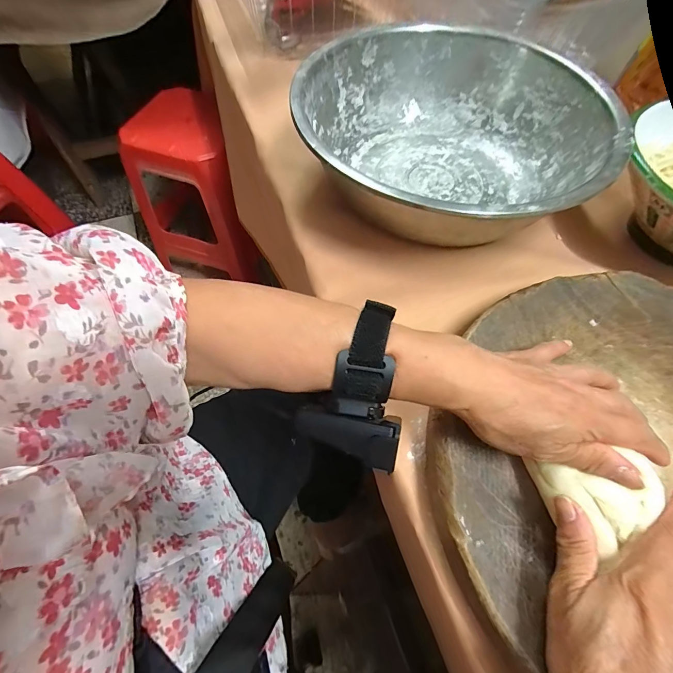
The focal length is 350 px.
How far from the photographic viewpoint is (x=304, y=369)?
213 mm

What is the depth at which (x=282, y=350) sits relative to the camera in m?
0.21

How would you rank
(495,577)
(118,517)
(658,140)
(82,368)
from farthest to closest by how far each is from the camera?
(658,140), (495,577), (118,517), (82,368)

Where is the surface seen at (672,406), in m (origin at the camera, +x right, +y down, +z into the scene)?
(0.270, 0.056, 0.282)

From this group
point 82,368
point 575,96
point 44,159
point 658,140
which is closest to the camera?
point 82,368

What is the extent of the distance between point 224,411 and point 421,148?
0.45m

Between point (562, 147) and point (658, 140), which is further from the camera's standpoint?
point (562, 147)

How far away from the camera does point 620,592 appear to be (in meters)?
0.18

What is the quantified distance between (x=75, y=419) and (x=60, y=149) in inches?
63.10

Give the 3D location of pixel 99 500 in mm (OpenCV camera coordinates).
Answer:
(-119, 82, 177)

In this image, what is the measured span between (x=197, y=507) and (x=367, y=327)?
0.753ft

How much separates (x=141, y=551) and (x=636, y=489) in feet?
1.06

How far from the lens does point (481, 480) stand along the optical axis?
250mm

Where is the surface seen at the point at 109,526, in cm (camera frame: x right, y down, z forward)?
(-12.0, 10.0, 18.5)

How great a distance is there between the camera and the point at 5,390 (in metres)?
0.14

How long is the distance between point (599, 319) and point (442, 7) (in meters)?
0.68

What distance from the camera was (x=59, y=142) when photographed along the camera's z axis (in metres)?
1.27

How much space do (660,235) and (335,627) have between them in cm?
95.2

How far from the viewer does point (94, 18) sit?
2.415ft

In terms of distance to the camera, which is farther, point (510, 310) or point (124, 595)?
point (510, 310)

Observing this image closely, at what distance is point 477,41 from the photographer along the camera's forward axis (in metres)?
0.45

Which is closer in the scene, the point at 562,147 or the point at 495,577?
the point at 495,577

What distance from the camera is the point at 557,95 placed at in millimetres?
430
